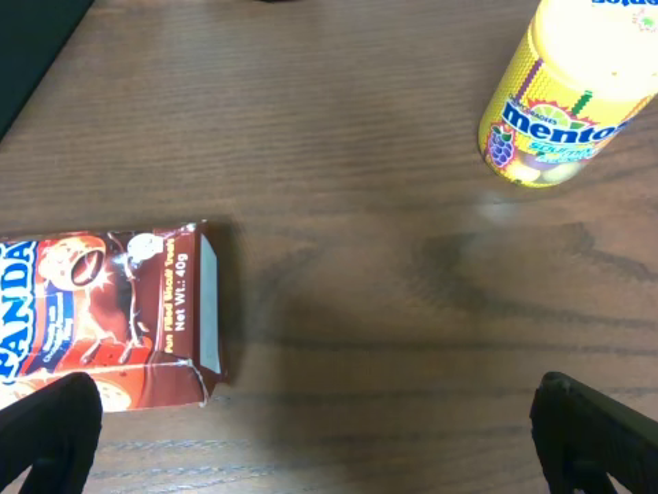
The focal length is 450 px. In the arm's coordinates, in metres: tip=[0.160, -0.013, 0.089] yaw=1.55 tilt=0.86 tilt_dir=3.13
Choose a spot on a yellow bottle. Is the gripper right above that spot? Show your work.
Yellow bottle: at (606, 48)
Where the gripper would land: (317, 429)
Error right in the picture ≈ 0.103 m
Error up in the picture ≈ 0.119 m
Picture right, in the arm's axes = (cos(yaw), sin(yaw)) = (cos(1.55), sin(1.55)) = (0.021, 1.000)
Picture up, in the arm's axes = (-sin(yaw), cos(yaw)) = (-1.000, 0.021)
Move = error right · picture right + error up · picture up = 0.103 · (0.021, 1.000) + 0.119 · (-1.000, 0.021) = (-0.117, 0.105) m
Target = tip + move = (0.160, -0.013) + (-0.117, 0.105) = (0.043, 0.092) m
Distance to move = √((-0.117)² + 0.105²) = 0.157 m
Lined up (within 0.02 m)? 0.157 ≥ 0.02, so no
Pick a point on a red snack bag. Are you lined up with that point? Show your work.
Red snack bag: at (11, 313)
Where the gripper would land: (317, 429)
Error right in the picture ≈ -0.113 m
Error up in the picture ≈ 0.038 m
Picture right, in the arm's axes = (cos(yaw), sin(yaw)) = (cos(1.55), sin(1.55)) = (0.021, 1.000)
Picture up, in the arm's axes = (-sin(yaw), cos(yaw)) = (-1.000, 0.021)
Move = error right · picture right + error up · picture up = -0.113 · (0.021, 1.000) + 0.038 · (-1.000, 0.021) = (-0.040, -0.112) m
Target = tip + move = (0.160, -0.013) + (-0.040, -0.112) = (0.120, -0.125) m
Distance to move = √((-0.040)² + (-0.112)²) = 0.119 m
Lined up (within 0.02 m)? 0.119 ≥ 0.02, so no
